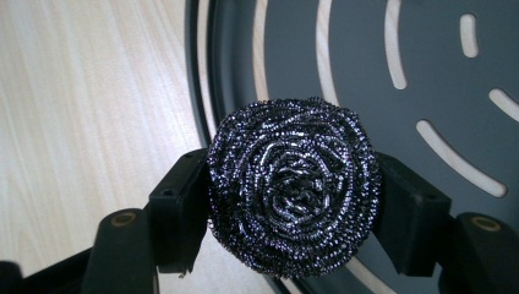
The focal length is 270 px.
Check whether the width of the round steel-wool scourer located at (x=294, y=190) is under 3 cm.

No.

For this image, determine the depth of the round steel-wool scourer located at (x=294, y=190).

Its depth is about 7.2 cm.

